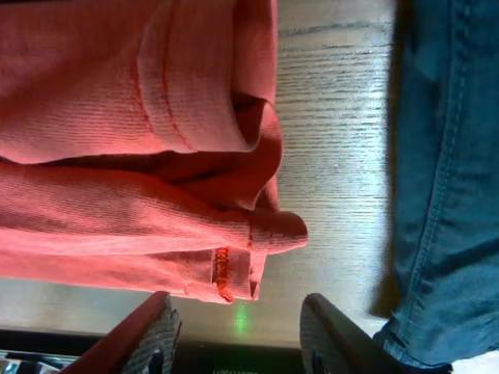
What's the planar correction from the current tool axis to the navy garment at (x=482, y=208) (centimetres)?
right 7; up 3

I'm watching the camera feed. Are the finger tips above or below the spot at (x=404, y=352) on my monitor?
above

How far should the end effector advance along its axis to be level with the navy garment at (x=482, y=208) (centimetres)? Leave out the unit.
1

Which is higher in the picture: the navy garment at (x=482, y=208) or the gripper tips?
the navy garment at (x=482, y=208)

